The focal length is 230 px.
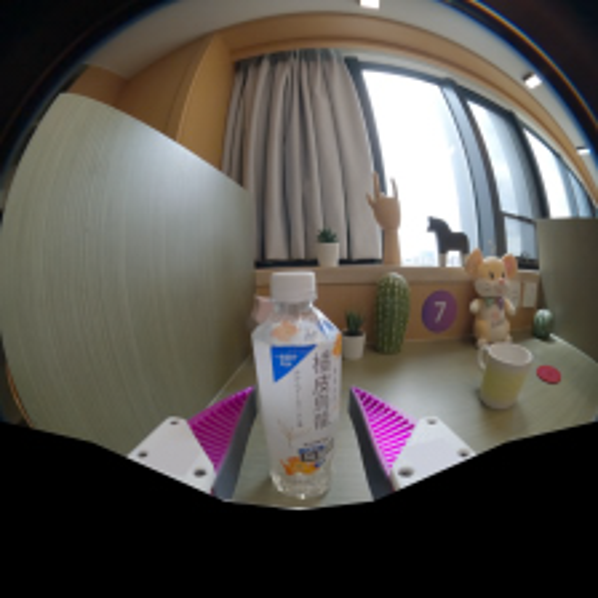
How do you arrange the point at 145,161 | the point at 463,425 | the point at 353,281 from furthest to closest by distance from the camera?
the point at 353,281 > the point at 463,425 > the point at 145,161

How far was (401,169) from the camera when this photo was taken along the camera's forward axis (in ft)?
3.432

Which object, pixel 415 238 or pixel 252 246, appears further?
pixel 415 238

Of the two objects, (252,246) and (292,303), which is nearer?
(292,303)

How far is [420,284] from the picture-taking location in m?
0.552

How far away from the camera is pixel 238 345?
1.595ft

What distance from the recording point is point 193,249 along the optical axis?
0.314m

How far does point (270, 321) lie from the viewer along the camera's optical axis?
15.1 centimetres

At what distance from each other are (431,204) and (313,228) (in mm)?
776

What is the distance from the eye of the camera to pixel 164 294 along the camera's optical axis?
0.813 feet

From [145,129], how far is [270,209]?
63.3 cm

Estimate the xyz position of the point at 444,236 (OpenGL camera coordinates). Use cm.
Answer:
(43.4, 18.6, -58.5)

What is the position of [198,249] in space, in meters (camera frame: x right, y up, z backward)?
(-0.154, 0.074, -0.328)

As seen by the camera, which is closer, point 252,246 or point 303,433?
point 303,433

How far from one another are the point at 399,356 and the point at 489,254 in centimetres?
108.2

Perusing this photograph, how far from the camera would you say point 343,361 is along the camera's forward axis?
0.496 meters

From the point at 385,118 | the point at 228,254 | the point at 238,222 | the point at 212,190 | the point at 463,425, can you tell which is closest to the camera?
the point at 463,425

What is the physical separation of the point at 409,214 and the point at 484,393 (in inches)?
41.96

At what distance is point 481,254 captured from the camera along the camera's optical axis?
465mm

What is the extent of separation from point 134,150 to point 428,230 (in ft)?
2.398

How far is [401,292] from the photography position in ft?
1.575

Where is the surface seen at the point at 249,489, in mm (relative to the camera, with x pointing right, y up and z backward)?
(-53, -202, -177)

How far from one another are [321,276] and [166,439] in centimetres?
53.5
